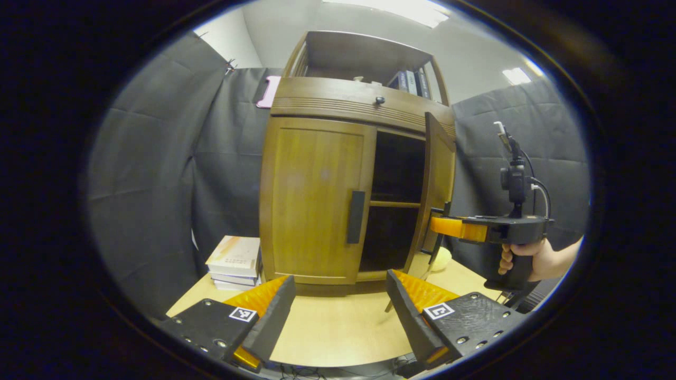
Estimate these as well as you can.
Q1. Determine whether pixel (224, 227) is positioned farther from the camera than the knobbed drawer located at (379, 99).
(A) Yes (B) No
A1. A

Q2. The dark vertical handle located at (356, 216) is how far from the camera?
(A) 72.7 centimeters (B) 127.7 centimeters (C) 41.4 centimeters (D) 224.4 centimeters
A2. C

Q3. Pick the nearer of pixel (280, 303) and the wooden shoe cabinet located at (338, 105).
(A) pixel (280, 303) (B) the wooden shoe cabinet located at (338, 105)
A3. A

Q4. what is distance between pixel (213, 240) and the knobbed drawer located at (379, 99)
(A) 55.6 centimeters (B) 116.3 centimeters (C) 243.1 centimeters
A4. B

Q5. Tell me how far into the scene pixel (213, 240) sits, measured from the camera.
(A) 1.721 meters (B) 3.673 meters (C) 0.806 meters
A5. C

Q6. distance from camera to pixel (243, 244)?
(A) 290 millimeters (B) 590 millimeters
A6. B

